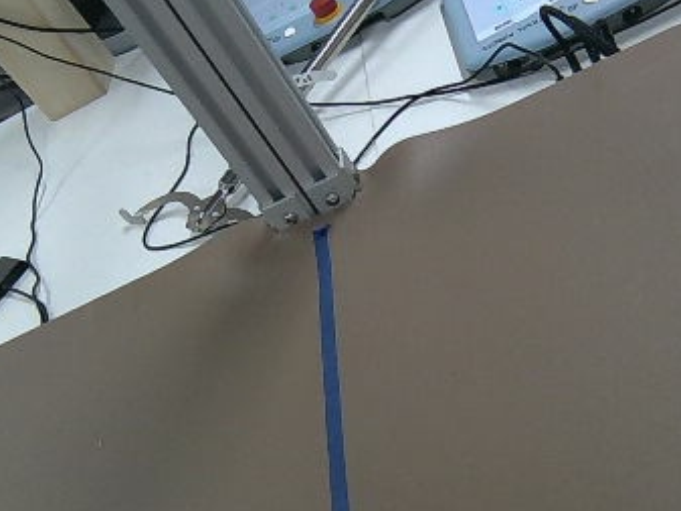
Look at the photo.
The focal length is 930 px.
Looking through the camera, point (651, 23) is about 792 mm away.
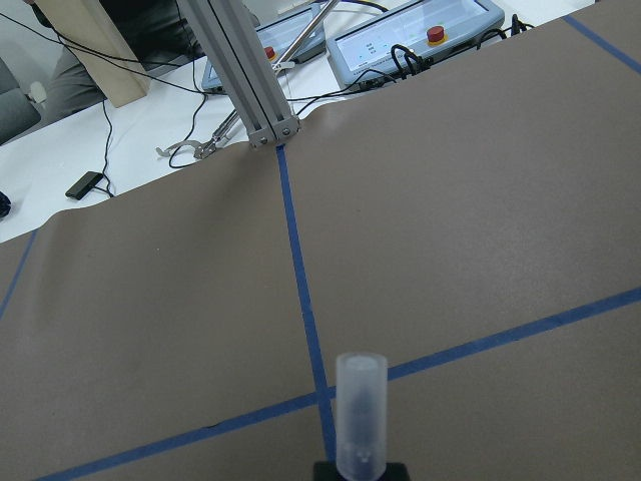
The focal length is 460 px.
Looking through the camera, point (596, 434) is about 284 mm away.
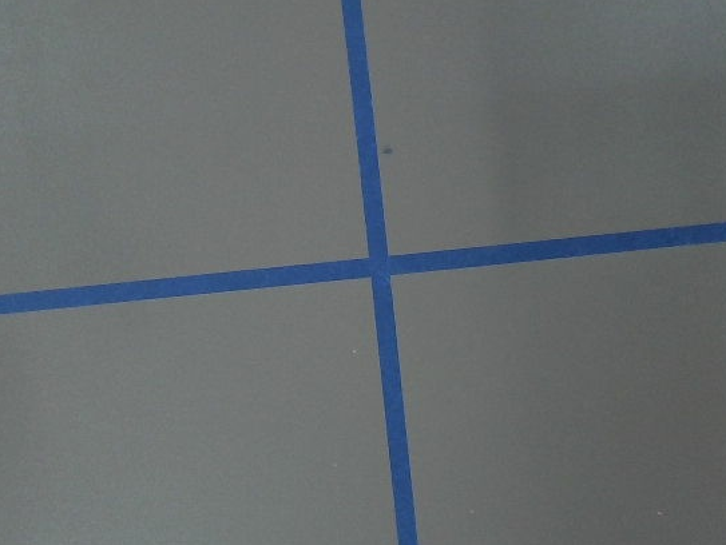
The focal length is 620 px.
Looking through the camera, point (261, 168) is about 322 mm away.
